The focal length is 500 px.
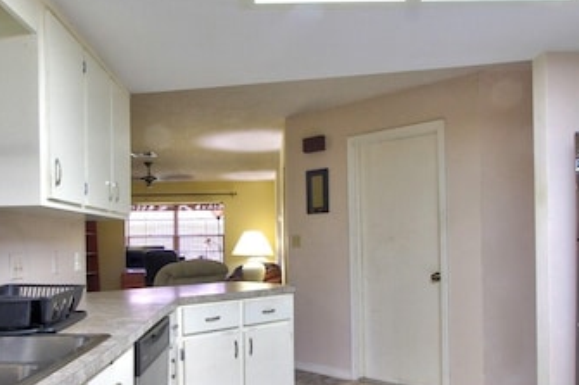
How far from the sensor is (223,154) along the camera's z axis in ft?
21.0

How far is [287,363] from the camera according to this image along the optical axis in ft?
9.80

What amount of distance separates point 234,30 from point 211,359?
1.62m

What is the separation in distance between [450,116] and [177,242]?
22.0 ft

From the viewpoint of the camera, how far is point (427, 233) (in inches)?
146

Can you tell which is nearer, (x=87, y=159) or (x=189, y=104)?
(x=87, y=159)

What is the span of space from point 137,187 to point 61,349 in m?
7.70

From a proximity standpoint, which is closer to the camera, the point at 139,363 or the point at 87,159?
the point at 139,363

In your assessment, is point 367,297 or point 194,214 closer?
point 367,297

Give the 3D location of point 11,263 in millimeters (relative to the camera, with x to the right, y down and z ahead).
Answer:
(-1162, 298, 2025)

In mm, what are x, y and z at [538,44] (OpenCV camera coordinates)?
(1088, -640, 2333)

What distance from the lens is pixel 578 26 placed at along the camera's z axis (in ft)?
7.05

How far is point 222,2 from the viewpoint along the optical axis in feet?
6.22

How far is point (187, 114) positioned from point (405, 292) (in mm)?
2405

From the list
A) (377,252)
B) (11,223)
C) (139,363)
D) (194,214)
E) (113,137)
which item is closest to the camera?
(139,363)

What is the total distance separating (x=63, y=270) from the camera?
8.35ft

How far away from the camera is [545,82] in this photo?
2.40 m

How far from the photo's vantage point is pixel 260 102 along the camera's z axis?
416 cm

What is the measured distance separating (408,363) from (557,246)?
5.86 feet

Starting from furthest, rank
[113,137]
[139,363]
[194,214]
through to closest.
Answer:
1. [194,214]
2. [113,137]
3. [139,363]

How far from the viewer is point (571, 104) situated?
7.81 ft

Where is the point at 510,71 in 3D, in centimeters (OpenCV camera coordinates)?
(145, -78, 347)

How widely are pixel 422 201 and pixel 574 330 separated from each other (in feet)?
5.38
